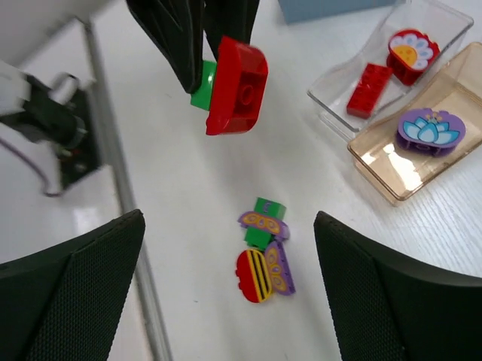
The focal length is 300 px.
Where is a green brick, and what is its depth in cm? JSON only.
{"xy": [201, 98], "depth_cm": 19.8}
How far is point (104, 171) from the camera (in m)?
0.525
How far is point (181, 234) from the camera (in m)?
0.441
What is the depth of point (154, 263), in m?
0.447
